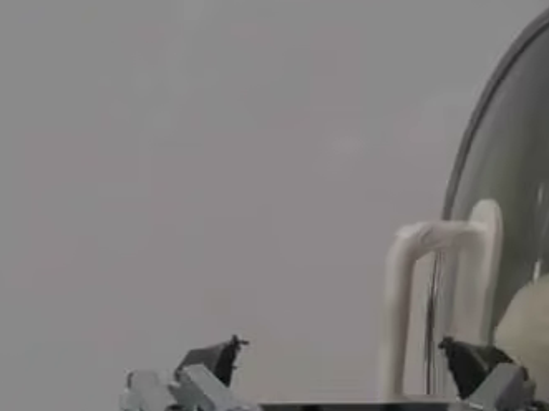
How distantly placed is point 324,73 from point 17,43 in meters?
0.340

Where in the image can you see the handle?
[400,302]

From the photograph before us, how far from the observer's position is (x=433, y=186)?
0.607m

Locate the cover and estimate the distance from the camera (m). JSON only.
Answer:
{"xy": [510, 183], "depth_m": 0.325}

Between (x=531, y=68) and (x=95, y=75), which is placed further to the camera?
(x=95, y=75)

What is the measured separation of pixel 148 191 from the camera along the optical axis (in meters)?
0.596

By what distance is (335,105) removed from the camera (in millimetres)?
626

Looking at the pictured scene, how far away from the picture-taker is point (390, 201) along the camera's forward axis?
1.977 ft

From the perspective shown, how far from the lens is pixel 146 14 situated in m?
0.644

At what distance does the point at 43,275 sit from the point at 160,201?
13.9 cm

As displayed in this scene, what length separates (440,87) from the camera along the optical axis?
635 mm

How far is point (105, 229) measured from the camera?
585mm

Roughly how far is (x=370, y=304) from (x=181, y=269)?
0.204 metres

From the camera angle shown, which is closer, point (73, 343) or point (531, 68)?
point (531, 68)

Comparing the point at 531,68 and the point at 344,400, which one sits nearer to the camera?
the point at 531,68

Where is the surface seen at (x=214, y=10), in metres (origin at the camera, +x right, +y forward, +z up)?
(-0.068, 0.649, 0.224)

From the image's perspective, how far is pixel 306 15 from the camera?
65.2 centimetres

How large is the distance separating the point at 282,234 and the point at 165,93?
0.204 metres

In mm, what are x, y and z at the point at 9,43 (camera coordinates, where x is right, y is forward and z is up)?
(-289, 624, 176)
